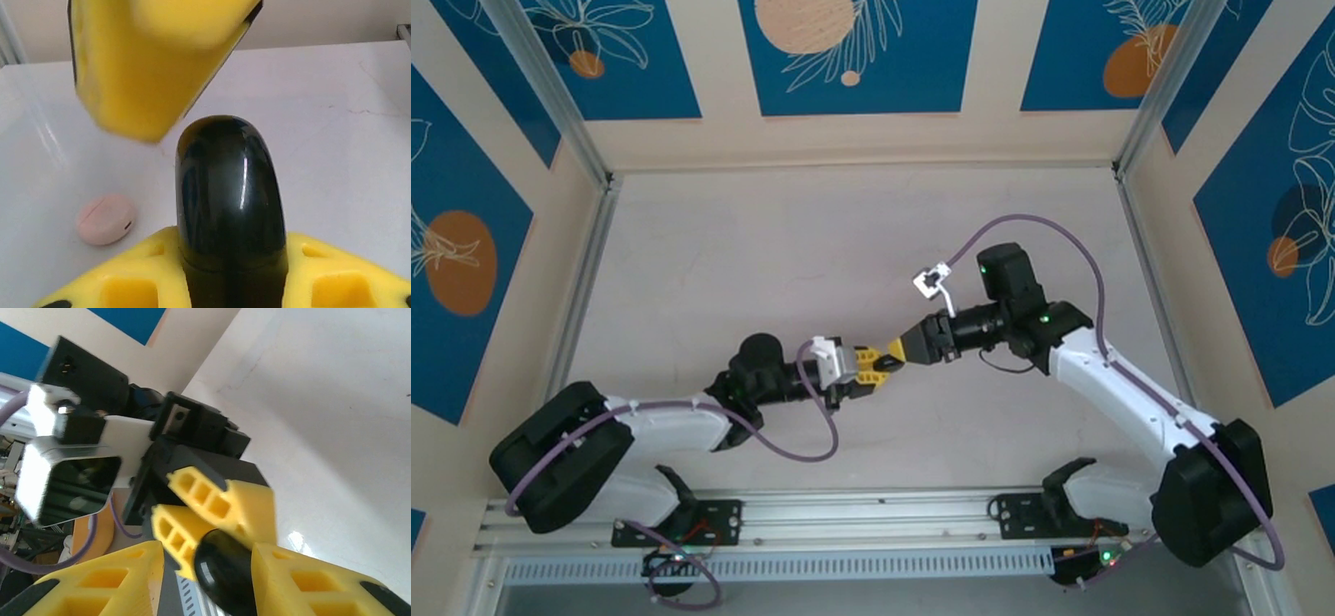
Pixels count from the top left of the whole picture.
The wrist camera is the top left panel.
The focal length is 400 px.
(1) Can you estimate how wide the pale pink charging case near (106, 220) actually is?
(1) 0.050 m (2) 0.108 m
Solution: (1) 0.050 m
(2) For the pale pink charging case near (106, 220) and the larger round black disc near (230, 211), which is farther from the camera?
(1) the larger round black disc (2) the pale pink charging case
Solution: (2) the pale pink charging case
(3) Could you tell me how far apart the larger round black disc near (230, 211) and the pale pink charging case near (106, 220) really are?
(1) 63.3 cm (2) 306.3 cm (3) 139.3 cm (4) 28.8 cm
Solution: (4) 28.8 cm
